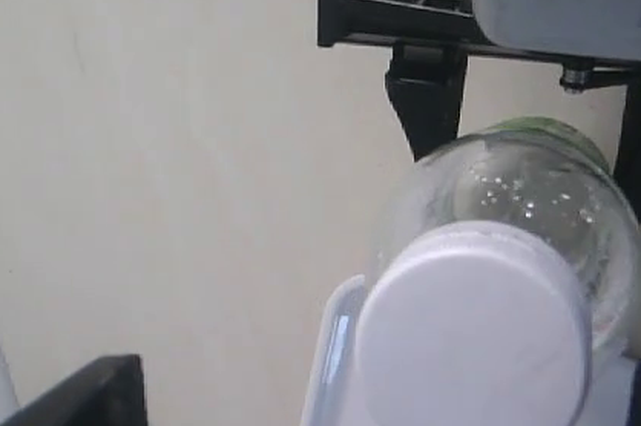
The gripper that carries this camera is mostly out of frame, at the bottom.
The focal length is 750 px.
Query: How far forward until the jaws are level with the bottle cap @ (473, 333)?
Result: 8 millimetres
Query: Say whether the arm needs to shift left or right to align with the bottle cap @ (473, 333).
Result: right
